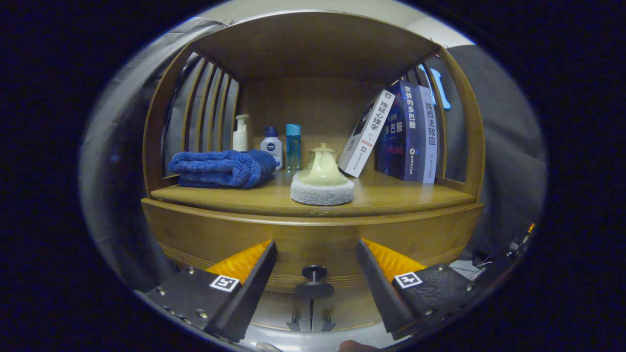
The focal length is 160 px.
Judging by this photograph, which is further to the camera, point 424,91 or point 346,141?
point 346,141

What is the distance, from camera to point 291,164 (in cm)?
42.1

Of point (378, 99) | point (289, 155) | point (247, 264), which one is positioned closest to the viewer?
point (247, 264)

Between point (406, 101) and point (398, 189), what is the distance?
22.7 centimetres

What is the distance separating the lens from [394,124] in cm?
32.9

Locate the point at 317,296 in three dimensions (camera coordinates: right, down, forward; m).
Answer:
(0.000, 0.115, 0.106)

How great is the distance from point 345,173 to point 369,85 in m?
0.39

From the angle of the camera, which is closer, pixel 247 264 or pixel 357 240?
pixel 247 264

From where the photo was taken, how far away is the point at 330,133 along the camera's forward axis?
48.1 cm

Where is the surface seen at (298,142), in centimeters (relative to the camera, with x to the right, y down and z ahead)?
(-5.1, -12.2, 40.6)

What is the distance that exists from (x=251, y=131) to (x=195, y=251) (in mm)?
450

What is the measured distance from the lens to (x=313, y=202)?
0.539ft

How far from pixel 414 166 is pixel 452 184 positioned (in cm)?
9.8

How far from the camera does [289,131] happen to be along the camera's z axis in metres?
0.39

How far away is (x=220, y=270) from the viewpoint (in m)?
0.08

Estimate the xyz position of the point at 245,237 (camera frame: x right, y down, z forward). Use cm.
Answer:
(-7.1, 6.3, 13.8)

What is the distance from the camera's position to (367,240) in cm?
13.7

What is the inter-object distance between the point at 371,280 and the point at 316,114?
1.652 ft

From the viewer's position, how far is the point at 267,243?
0.13 meters

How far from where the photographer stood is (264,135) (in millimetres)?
478

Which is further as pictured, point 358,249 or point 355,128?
point 355,128

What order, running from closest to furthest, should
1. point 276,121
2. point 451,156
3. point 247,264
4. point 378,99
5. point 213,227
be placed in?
point 247,264
point 213,227
point 451,156
point 378,99
point 276,121

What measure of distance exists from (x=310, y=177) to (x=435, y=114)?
12.60 inches
